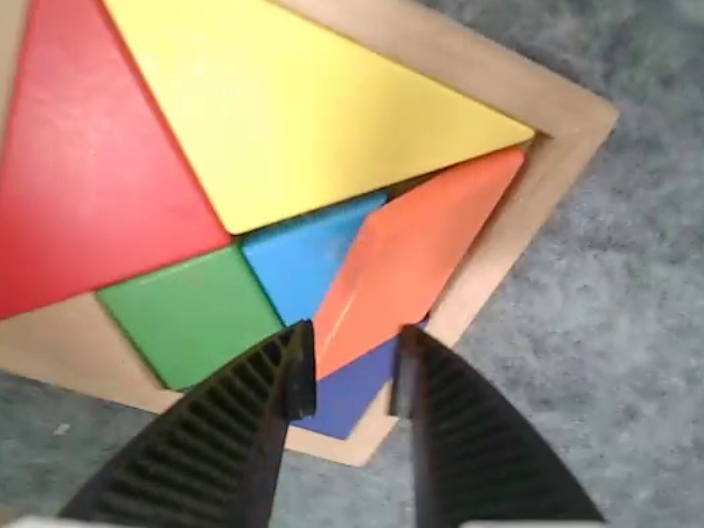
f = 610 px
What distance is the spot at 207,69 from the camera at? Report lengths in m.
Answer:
Roughly 0.123 m
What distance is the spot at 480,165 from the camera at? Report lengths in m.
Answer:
Roughly 0.133 m
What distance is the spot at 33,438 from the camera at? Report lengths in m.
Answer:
Roughly 0.188 m
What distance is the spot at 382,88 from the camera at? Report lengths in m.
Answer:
Roughly 0.124 m
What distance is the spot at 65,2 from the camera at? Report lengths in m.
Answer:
Roughly 0.117 m
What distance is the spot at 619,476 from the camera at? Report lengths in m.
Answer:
Roughly 0.200 m
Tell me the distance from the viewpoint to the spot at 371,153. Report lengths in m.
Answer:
Roughly 0.132 m
